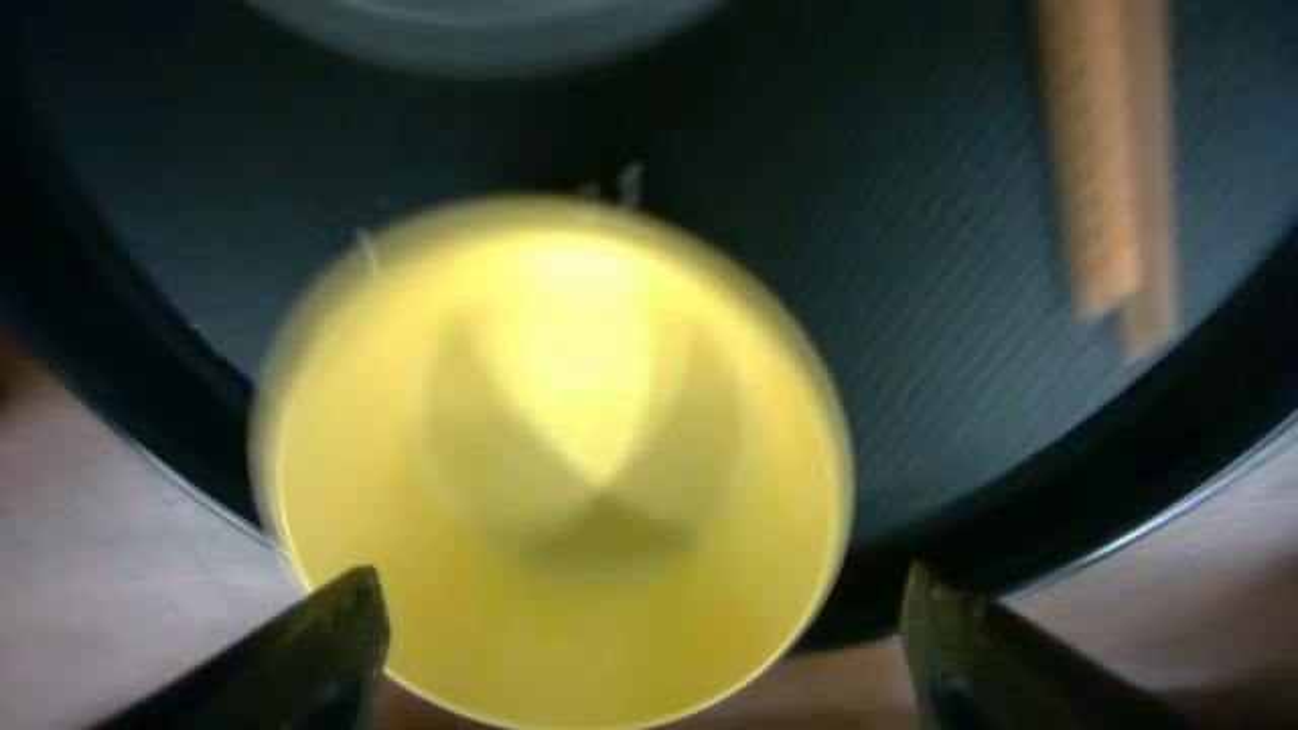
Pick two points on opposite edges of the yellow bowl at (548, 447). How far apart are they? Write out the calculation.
Real span ≈ 13.9 cm
Edges: (361, 250), (757, 674)
Span in the image = sqrt((757 - 361)^2 + (674 - 250)^2) = 580 px
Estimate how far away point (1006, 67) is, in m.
0.14
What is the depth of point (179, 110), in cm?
15.9
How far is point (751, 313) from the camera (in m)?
0.16
